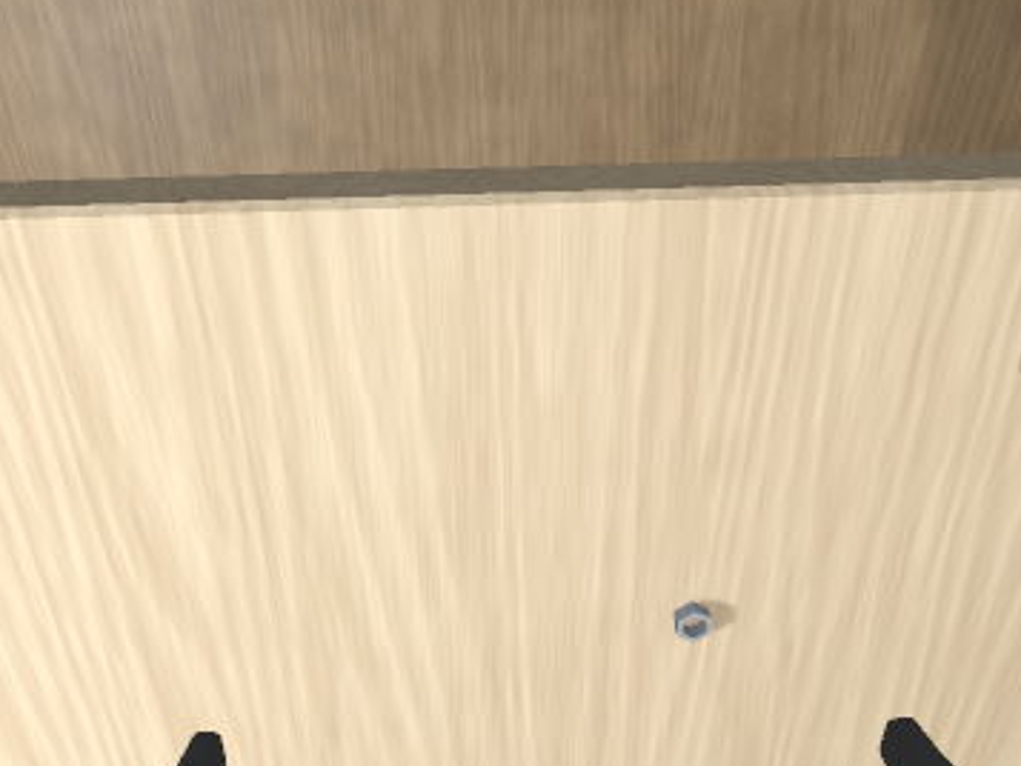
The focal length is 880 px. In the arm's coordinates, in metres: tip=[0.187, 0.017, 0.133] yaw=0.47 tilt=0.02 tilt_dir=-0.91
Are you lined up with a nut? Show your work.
Nut: at (696, 630)
Spot straight below the gripper: (517, 405)
Offset right in the image ≈ 0.051 m
Offset up in the image ≈ -0.071 m
Image right, in the arm's axes = (cos(yaw), sin(yaw)) = (cos(0.47), sin(0.47)) = (0.892, 0.453)
Image up, in the arm's axes = (-sin(yaw), cos(yaw)) = (-0.453, 0.892)
Move = offset right · image right + offset up · image up = 0.051 · (0.892, 0.453) + (-0.071) · (-0.453, 0.892) = (0.078, -0.040) m
Goal = tip + move = (0.187, 0.017) + (0.078, -0.040) = (0.265, -0.023) m
Distance to move = √(0.078² + (-0.040)²) = 0.088 m
Lined up (within 0.02 m)? 0.088 ≥ 0.02, so no
